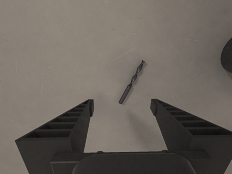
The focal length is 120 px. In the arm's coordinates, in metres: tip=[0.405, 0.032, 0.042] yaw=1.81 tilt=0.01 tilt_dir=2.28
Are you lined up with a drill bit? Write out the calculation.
Drill bit: pixel (130, 84)
Spot straight below the gripper: (119, 84)
Gap right in the picture: about 0.015 m
Gap up in the picture: about 0.002 m
Picture right, in the arm's axes = (cos(yaw), sin(yaw)) = (cos(1.81), sin(1.81)) = (-0.237, 0.972)
Picture up, in the arm's axes = (-sin(yaw), cos(yaw)) = (-0.972, -0.237)
Move = gap right * picture right + gap up * picture up = 0.015 * (-0.237, 0.972) + 0.002 * (-0.972, -0.237) = (-0.005, 0.014) m
Goal = tip + move = (0.405, 0.032) + (-0.005, 0.014) = (0.400, 0.046) m
Length of the move = sqrt((-0.005)^2 + 0.014^2) = 0.015 m
Lined up (within 0.02 m)? 0.015 < 0.02, so yes
